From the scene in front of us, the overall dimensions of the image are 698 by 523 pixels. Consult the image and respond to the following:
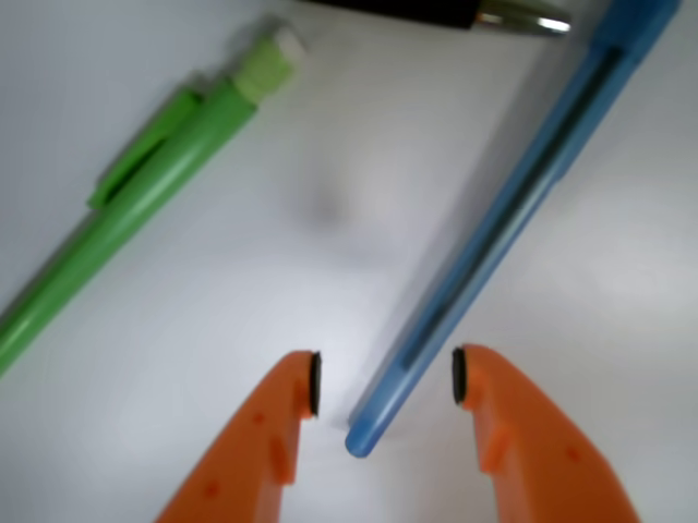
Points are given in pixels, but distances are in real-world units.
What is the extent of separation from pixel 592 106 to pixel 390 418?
81 millimetres

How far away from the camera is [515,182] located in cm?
7.3

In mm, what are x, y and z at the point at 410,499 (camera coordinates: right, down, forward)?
(16, 75, 121)

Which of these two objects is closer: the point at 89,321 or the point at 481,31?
the point at 481,31

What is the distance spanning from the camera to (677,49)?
6.8cm

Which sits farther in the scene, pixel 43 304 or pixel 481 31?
pixel 43 304

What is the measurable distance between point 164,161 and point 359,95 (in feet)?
0.13

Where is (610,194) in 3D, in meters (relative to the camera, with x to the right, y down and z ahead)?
(0.053, -0.016, 0.079)

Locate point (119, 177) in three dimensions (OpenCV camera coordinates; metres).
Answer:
(-0.048, -0.018, 0.074)

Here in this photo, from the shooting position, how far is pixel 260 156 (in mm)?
77

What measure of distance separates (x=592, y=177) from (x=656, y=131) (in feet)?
0.05

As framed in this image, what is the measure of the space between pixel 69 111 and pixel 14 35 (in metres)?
0.02

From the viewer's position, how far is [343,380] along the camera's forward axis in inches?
3.96

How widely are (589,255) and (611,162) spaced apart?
0.81 inches

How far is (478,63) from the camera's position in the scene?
69mm

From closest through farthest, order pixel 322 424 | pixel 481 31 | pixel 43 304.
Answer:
pixel 481 31 < pixel 43 304 < pixel 322 424

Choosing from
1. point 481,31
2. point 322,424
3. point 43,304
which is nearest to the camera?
point 481,31

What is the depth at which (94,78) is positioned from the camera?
7.1 centimetres

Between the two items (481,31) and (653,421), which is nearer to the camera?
(481,31)

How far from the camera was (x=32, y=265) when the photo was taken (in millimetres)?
88

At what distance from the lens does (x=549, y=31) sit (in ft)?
0.20

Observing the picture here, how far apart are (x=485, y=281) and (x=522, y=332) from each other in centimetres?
2.3

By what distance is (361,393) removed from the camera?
0.10 m
